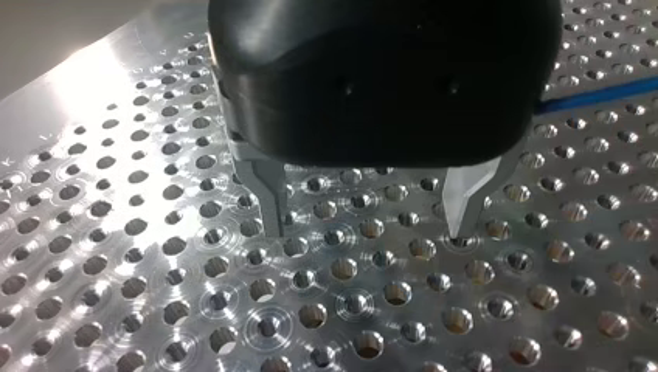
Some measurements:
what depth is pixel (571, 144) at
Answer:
19.3 cm
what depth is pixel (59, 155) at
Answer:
21.4 cm
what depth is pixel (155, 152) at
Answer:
21.1 cm
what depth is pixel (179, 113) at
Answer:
22.8 cm
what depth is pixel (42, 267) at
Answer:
17.3 cm
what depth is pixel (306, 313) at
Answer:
15.4 cm
